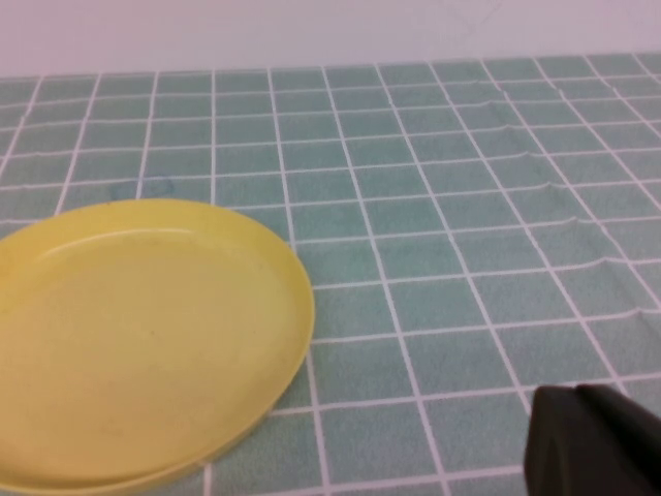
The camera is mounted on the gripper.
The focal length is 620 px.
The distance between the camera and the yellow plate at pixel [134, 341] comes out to 0.293 meters.
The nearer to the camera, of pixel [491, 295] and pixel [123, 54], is pixel [491, 295].
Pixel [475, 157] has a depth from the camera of 0.411 meters.
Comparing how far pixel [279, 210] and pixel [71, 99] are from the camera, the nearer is pixel [279, 210].
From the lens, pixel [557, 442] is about 0.093 meters away.
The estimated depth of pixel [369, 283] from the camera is 0.324 meters.
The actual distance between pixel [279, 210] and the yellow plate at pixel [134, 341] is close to 0.117 meters.
